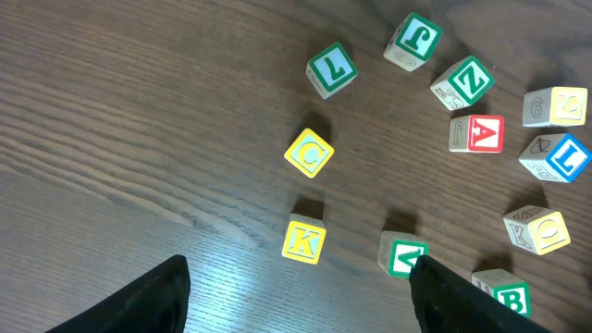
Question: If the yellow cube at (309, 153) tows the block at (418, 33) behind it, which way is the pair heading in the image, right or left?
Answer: left

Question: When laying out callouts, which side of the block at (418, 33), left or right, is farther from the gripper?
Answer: right

